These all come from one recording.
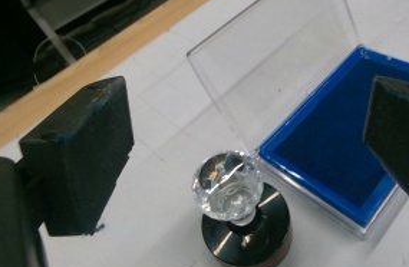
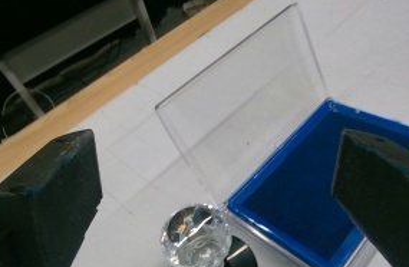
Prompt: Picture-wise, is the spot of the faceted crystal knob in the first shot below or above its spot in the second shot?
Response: above

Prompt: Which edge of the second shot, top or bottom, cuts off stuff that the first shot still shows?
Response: bottom

